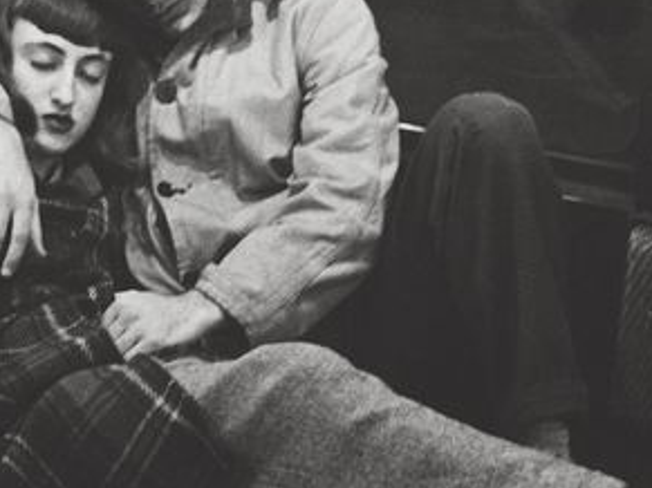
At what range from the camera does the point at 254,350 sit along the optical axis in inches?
101

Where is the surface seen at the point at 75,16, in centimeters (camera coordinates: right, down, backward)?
(-34, -31, -284)

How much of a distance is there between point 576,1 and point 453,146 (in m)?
0.57

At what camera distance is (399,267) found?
2.84 metres

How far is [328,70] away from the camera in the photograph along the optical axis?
9.52 ft

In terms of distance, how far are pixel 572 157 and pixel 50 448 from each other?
112cm

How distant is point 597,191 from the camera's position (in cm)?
323

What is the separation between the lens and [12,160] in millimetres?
2752

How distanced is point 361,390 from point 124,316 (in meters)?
0.38

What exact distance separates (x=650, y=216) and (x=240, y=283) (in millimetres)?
692

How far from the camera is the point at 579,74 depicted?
3.25 m

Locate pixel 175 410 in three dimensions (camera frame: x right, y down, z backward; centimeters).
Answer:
(-18, 20, -249)

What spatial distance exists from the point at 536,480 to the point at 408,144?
3.38 ft

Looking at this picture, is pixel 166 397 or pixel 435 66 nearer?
pixel 166 397

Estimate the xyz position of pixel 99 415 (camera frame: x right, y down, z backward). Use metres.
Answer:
(-0.27, 0.20, -2.48)

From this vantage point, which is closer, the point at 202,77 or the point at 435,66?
the point at 202,77

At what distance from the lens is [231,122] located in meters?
2.91

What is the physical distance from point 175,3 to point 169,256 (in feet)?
1.16

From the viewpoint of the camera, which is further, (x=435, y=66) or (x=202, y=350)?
(x=435, y=66)

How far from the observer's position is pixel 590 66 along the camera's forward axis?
3.23 m

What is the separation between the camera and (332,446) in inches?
98.2
